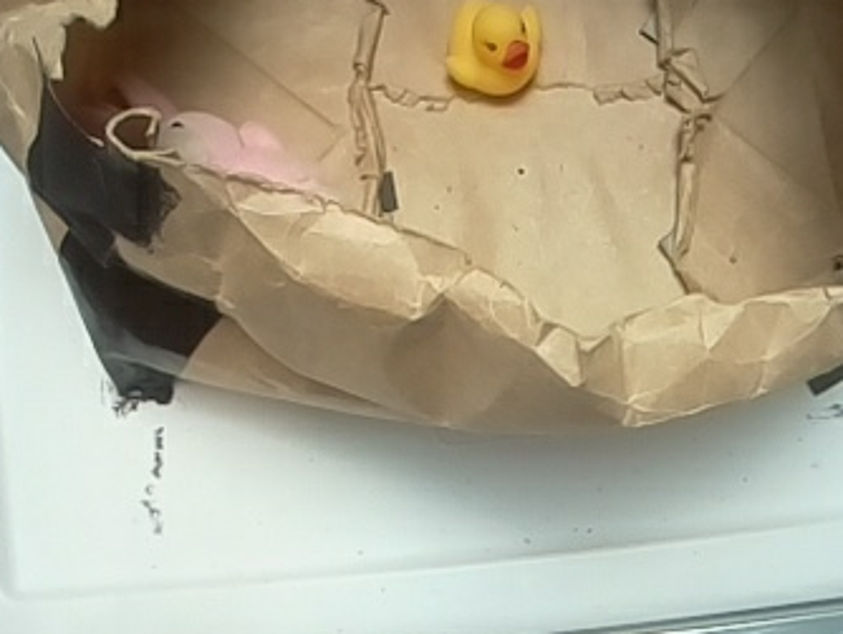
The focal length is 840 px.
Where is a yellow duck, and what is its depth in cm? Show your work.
Position in the image: (495, 46)
Edge pixels: (449, 40), (539, 56)
Size in pixels = √((539 − 449)² + (56 − 40)²) = 91 px
Physical size ≈ 3.2 cm
Depth = focal length × physical size / size in pixels = 840 × 3.2 / 91 = 29.5 cm
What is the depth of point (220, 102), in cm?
29.6
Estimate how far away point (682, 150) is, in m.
0.288
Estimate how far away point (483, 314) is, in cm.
17.9
